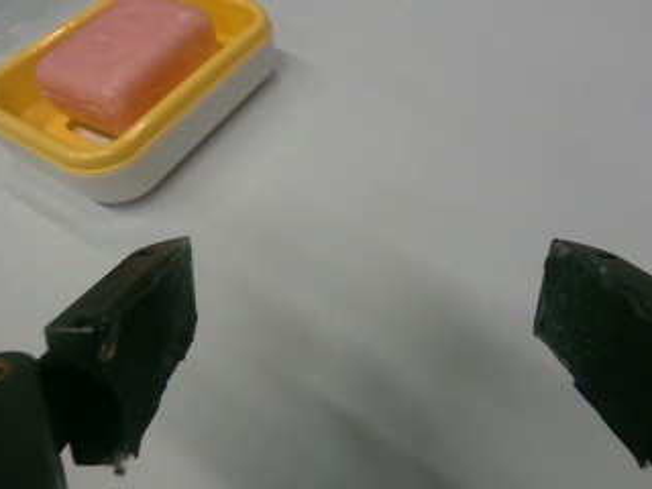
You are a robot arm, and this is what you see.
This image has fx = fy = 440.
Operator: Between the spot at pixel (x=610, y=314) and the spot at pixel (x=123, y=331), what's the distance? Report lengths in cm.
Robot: 8.0
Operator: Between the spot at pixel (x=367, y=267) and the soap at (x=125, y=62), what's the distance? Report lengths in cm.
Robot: 14.2
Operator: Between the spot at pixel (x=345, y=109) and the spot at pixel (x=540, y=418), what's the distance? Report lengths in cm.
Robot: 17.2
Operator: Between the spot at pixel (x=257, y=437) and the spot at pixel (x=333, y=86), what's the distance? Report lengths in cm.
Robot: 18.5
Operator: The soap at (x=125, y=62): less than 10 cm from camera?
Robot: No
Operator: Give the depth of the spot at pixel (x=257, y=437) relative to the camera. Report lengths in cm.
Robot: 15.2
